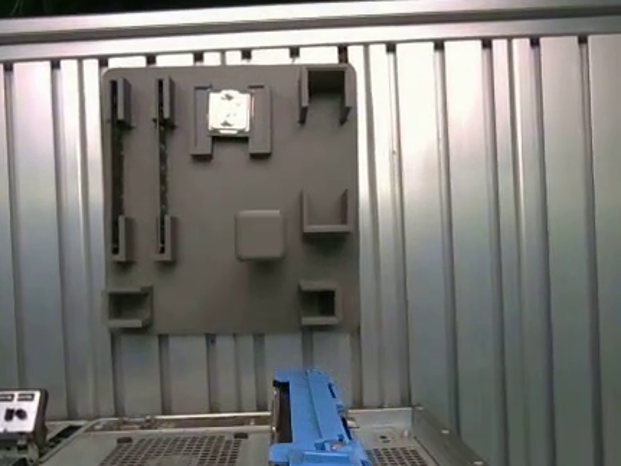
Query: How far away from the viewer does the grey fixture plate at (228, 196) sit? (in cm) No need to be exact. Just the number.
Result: 46
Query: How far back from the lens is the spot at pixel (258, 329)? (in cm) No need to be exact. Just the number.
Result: 46
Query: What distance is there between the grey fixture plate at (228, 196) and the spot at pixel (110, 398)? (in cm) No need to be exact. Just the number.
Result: 19
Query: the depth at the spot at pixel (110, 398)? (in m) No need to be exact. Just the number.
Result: 0.45
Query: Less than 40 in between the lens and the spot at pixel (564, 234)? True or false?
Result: True
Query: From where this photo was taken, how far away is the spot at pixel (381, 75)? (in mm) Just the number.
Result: 489
